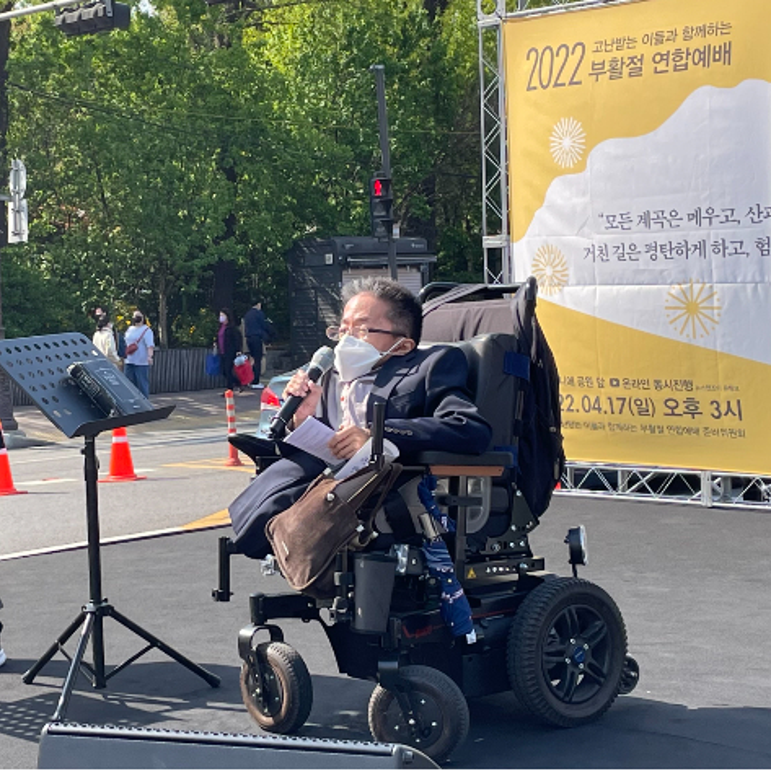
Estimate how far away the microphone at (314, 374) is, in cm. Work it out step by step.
Opposite edges: (331, 347), (274, 439)
Physical size across the view ≈ 40.7 cm
Apparent size = √((331 − 274)² + (439 − 347)²) = 108 px
Focal length ≈ 1390 px
Distance from the camera = focal length × physical size ÷ apparent size = 1390 × 40.7 ÷ 108 = 523.8 cm
